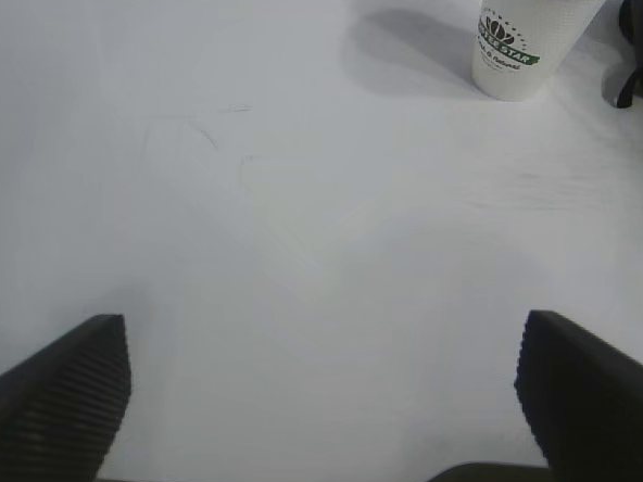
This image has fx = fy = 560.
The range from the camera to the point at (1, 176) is 401 millimetres.
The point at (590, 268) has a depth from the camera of 359 millimetres.
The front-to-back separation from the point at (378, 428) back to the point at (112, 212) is 61 millimetres.
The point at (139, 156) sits 405 millimetres from the camera.
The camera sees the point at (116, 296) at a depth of 363 millimetres.
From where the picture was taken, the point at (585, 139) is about 393 millimetres away.
